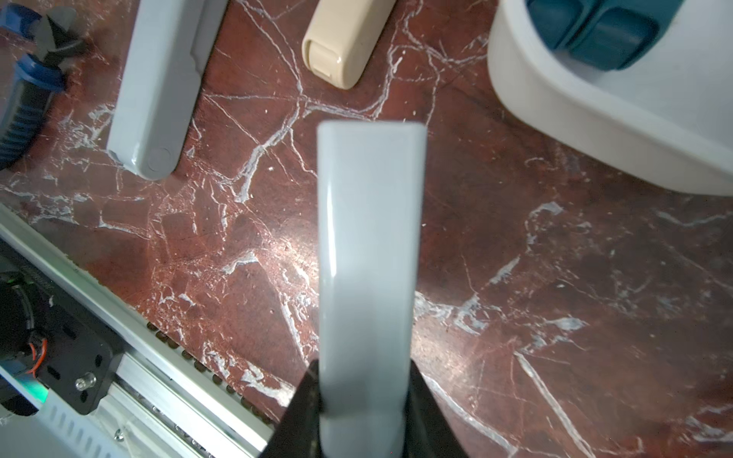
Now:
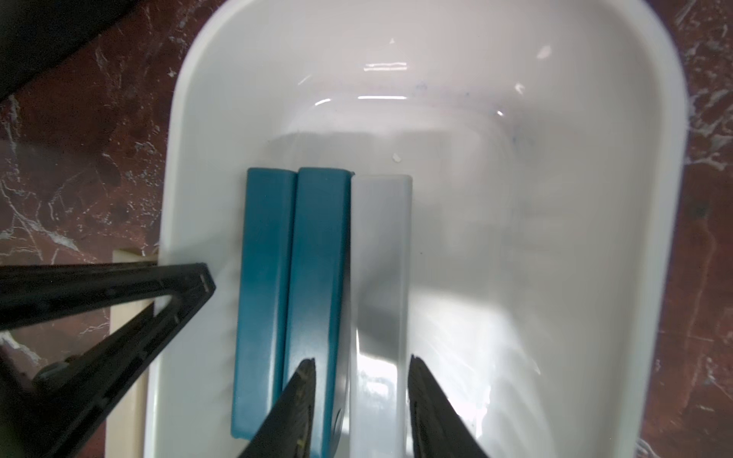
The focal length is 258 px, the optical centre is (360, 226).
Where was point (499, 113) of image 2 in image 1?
out of view
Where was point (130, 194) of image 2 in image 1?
out of view
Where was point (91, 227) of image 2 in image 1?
out of view
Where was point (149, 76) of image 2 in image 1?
out of view
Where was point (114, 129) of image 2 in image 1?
out of view
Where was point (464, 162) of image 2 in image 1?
out of view
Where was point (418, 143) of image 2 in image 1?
out of view
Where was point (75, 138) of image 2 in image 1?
out of view
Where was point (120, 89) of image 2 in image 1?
out of view
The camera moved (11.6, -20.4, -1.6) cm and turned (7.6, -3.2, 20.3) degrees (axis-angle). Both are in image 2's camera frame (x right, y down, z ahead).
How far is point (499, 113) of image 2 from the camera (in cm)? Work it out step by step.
Match in image 1: out of view, so can't triangulate
Depth by eye ≈ 12.9 cm
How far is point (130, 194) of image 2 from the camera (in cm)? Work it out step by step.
Match in image 1: out of view, so can't triangulate
Depth by eye ≈ 19.5 cm
